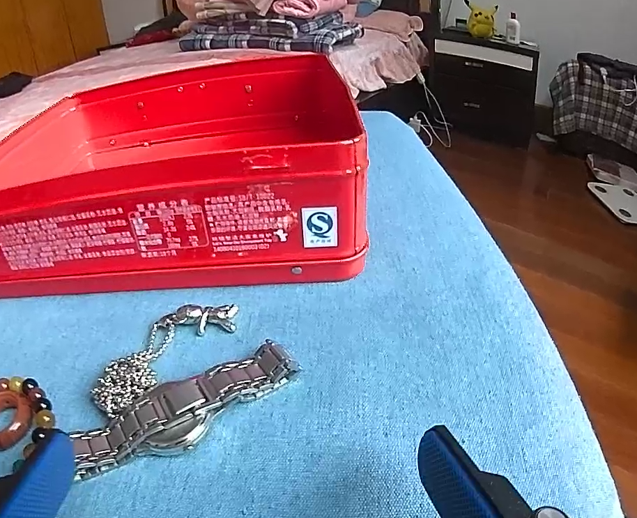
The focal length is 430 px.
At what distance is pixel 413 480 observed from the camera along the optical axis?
121mm

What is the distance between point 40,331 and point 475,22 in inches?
79.87

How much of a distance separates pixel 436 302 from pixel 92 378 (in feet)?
0.505

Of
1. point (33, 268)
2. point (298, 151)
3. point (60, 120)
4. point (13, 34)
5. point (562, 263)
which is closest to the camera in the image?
point (298, 151)

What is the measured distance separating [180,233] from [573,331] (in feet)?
3.215

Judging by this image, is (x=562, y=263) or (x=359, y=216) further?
(x=562, y=263)

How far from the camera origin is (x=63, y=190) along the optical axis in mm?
164

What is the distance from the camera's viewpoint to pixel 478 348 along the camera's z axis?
0.546 feet

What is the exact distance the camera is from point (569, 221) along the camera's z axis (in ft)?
4.195

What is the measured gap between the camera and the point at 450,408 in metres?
0.143

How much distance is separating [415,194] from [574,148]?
1.941 meters

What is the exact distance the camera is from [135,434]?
4.96 inches

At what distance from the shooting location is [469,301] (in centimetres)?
19.0

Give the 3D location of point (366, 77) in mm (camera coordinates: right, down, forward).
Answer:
(193, -665, 1476)

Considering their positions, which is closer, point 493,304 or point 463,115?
point 493,304

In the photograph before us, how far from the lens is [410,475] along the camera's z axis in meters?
0.122

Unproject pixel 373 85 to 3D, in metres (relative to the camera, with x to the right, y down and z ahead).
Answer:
(0.227, -0.658, 1.532)

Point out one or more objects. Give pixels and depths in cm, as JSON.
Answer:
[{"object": "blue tabletop", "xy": [421, 322], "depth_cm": 17.9}, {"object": "watch", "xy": [177, 420], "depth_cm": 13.1}]
